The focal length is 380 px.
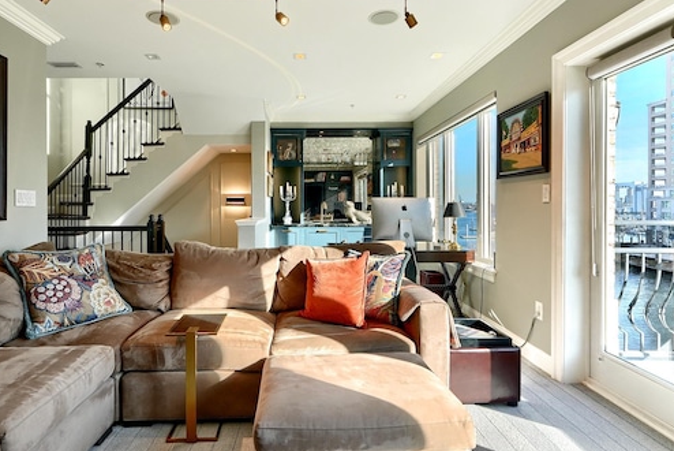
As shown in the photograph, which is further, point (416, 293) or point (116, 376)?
point (416, 293)

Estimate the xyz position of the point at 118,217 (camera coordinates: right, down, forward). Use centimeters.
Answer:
(-330, -12, 546)

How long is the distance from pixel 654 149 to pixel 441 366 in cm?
169

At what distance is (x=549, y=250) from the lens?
112 inches

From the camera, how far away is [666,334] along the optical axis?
2.29m

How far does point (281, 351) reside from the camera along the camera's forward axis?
2.12 m

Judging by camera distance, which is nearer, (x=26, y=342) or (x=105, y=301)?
(x=26, y=342)

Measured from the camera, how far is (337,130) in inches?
255

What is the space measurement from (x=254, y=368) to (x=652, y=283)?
2291 mm

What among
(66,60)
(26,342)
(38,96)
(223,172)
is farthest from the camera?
(223,172)

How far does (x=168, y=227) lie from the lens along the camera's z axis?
7.03 m

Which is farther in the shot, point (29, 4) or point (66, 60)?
point (66, 60)

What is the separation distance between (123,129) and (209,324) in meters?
5.20

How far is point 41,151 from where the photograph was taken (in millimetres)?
2935

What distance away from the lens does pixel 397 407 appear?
1.48 metres

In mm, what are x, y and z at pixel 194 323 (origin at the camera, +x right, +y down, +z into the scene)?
(-773, 521, 2025)

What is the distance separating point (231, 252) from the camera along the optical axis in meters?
2.81

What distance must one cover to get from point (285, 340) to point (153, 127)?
197 inches

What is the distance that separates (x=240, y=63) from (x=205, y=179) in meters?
3.83

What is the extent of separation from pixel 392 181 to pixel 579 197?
4118 millimetres

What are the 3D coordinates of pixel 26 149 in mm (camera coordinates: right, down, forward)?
(-2443, -595, 2760)

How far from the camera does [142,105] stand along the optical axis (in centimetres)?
595

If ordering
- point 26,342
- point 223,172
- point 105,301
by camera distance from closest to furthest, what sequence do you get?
point 26,342, point 105,301, point 223,172
